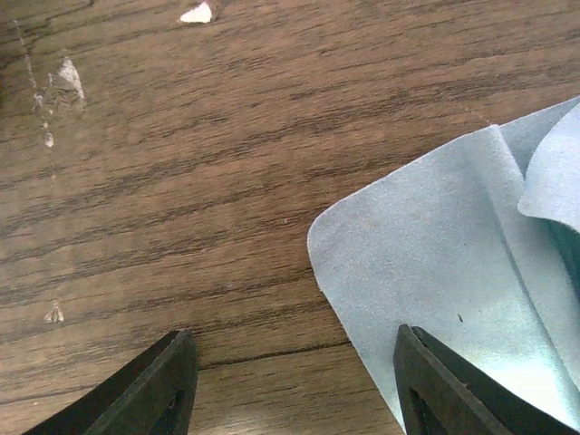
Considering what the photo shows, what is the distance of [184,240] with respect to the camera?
0.313 ft

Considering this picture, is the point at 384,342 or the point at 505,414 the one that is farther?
the point at 384,342

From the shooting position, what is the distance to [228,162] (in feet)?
0.307

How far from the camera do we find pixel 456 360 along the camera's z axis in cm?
7.1

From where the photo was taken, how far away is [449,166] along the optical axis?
93mm

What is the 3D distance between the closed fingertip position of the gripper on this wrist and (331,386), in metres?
0.015

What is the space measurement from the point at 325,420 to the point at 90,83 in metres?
0.111

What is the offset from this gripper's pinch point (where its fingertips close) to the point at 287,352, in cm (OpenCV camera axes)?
(-0.2, 0.2, 0.2)

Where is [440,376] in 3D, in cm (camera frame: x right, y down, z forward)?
(2.8, 3.0, 6.7)

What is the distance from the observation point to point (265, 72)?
0.301 feet

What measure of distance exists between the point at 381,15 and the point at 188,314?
94 millimetres

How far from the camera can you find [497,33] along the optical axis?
9.0 centimetres

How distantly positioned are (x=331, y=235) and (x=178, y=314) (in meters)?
0.047

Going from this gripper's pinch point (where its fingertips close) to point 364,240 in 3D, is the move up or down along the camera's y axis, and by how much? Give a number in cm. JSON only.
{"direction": "up", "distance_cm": 2.9}

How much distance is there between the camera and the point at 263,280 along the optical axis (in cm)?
9.6

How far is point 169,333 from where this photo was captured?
0.289 feet

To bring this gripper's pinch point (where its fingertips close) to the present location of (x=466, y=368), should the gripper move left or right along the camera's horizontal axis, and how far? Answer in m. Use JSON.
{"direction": "right", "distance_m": 0.033}

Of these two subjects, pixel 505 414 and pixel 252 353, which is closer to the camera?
pixel 505 414

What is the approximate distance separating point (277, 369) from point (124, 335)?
43 mm

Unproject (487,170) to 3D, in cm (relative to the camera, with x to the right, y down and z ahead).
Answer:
(5.1, -1.3, 9.2)

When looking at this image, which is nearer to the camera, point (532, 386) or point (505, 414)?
point (505, 414)

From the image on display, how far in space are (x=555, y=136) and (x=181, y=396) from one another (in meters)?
0.113

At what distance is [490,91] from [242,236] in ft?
0.246

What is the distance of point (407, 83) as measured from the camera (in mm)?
91

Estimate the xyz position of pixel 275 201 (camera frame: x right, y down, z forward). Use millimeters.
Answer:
(-5, -5, 94)
